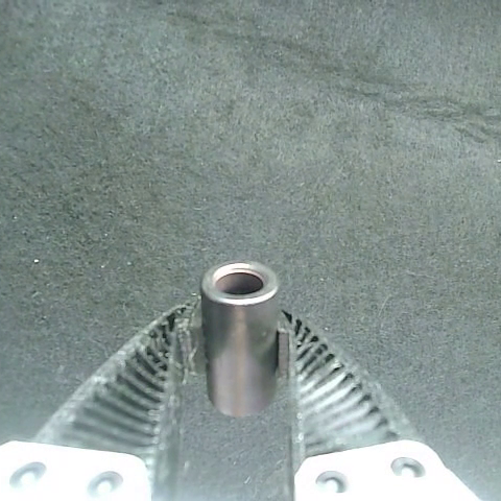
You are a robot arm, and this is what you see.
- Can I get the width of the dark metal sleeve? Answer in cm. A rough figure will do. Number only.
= 2
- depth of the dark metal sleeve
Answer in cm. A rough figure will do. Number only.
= 11
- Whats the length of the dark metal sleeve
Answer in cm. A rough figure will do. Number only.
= 4
